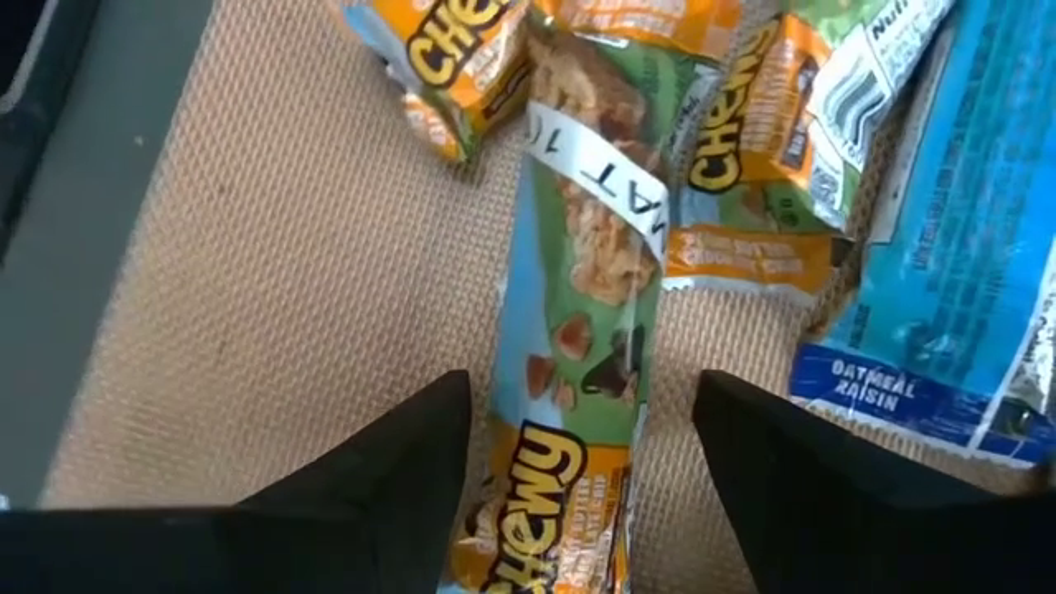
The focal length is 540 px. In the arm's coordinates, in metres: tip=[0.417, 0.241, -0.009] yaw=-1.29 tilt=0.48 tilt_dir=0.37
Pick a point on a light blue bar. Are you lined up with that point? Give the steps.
Light blue bar: at (957, 248)
Spot straight below the gripper: (587, 390)
Error right in the picture ≈ 0.064 m
Error up in the picture ≈ 0.025 m
Picture right, in the arm's axes = (cos(yaw), sin(yaw)) = (cos(-1.29), sin(-1.29)) = (0.277, -0.961)
Picture up, in the arm's axes = (-sin(yaw), cos(yaw)) = (0.961, 0.277)
Move = error right × picture right + error up × picture up = 0.064 × (0.277, -0.961) + 0.025 × (0.961, 0.277) = (0.042, -0.055) m
Goal = tip + move = (0.417, 0.241) + (0.042, -0.055) = (0.459, 0.186) m
Length of the move = √(0.042² + (-0.055)²) = 0.069 m
Lined up (within 0.02 m)? 0.069 ≥ 0.02, so no
